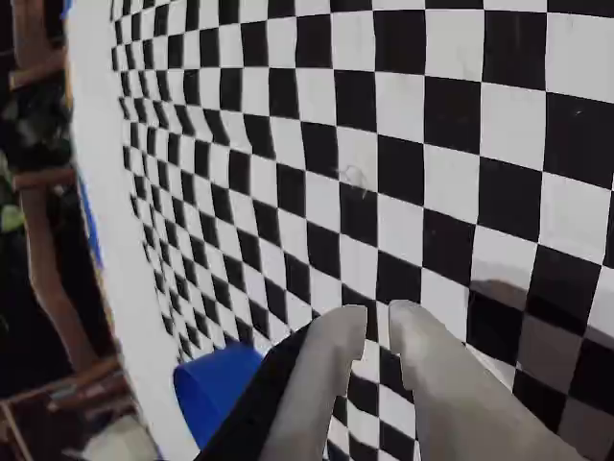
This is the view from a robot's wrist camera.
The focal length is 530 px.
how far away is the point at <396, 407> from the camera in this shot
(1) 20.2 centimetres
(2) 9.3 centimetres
(1) 20.2 centimetres
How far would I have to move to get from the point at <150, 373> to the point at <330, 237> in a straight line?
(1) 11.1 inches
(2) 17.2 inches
(2) 17.2 inches
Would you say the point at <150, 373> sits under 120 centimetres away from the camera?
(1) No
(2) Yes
(2) Yes
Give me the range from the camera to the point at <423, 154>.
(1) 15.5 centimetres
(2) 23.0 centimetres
(1) 15.5 centimetres
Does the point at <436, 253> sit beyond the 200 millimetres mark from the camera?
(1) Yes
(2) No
(2) No
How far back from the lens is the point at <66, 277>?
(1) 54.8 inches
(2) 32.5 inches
(2) 32.5 inches
